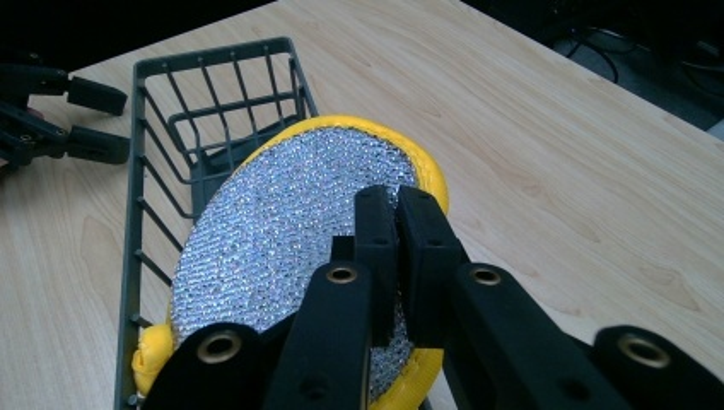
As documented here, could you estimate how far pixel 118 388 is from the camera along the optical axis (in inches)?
4.47

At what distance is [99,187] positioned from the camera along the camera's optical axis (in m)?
0.288

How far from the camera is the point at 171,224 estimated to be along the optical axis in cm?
27.3

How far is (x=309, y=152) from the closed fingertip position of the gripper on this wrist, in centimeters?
5.1

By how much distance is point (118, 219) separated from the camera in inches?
10.65

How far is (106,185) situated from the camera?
11.39 inches

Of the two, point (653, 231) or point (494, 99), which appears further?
point (494, 99)

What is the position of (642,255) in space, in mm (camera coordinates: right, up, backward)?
(196, -35, -256)

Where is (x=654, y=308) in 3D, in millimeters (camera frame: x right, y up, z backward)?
(186, -66, -234)

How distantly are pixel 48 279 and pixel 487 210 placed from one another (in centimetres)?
30.5

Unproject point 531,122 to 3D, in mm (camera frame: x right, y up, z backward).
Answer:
(154, 74, -334)

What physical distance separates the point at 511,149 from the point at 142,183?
0.893ft

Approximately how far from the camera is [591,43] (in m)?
1.555

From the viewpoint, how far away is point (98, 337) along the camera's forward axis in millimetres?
220

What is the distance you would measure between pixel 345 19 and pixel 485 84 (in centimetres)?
18.6

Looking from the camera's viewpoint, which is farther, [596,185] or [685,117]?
[685,117]

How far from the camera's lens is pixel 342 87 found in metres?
0.360

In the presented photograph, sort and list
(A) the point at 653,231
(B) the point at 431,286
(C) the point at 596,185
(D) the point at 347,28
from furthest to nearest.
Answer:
(D) the point at 347,28 → (C) the point at 596,185 → (A) the point at 653,231 → (B) the point at 431,286

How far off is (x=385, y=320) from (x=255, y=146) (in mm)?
217

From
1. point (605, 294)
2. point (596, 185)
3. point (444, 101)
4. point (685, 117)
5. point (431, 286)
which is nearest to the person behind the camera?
point (431, 286)

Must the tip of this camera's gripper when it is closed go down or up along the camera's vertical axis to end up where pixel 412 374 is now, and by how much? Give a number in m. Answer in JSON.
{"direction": "down", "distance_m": 0.035}

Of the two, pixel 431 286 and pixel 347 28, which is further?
pixel 347 28

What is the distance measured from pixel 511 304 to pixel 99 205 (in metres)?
0.309

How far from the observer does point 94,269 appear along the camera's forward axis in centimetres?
24.7

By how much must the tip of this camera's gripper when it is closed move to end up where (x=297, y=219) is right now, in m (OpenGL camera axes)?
(-0.030, 0.002, -0.013)

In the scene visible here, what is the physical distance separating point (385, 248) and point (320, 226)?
0.150 feet

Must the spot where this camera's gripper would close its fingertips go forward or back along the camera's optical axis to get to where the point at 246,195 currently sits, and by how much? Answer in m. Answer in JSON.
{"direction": "forward", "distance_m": 0.026}
